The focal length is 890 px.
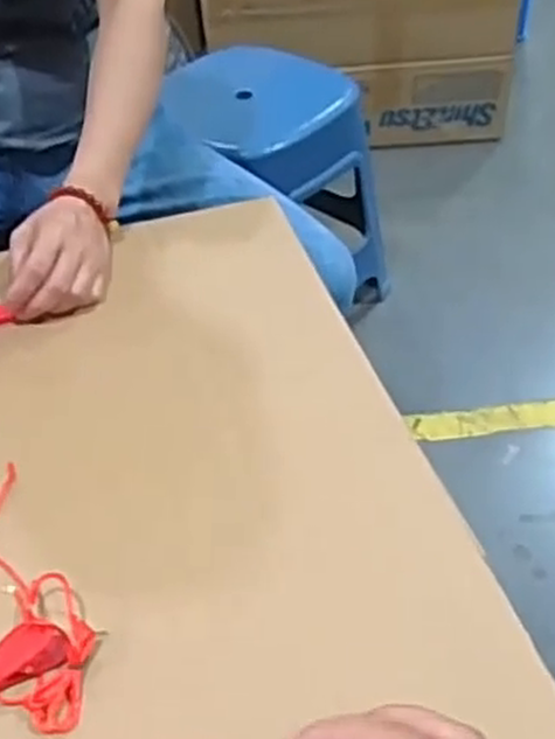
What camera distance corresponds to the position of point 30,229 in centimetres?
71.7

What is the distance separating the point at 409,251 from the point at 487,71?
0.35m

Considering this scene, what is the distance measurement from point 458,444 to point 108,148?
605 mm

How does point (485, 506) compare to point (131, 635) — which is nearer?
point (131, 635)

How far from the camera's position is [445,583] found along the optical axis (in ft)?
1.66

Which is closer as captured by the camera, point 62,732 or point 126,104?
point 62,732

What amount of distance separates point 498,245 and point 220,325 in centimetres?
98.6

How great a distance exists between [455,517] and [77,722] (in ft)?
0.82

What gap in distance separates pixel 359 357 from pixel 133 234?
25.9cm

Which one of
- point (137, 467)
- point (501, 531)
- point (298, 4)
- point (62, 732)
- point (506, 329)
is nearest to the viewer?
point (62, 732)

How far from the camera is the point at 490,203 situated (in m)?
1.62

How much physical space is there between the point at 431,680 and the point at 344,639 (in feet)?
0.17

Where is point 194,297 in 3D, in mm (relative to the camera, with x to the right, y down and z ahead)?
(-66, -56, 712)

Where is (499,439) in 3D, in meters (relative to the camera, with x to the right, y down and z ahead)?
(0.282, 0.091, 1.143)

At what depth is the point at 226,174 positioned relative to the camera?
0.94 metres

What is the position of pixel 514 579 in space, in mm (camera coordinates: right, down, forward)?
(273, 243, 1021)

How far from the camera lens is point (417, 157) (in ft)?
5.65

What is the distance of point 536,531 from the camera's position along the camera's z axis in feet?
3.48

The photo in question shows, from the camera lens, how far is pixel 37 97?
90.8cm

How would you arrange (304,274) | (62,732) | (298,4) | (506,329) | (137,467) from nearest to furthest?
(62,732) < (137,467) < (304,274) < (506,329) < (298,4)

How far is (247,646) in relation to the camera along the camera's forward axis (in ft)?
1.61

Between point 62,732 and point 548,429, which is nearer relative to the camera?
point 62,732

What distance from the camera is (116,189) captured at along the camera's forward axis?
0.77 meters
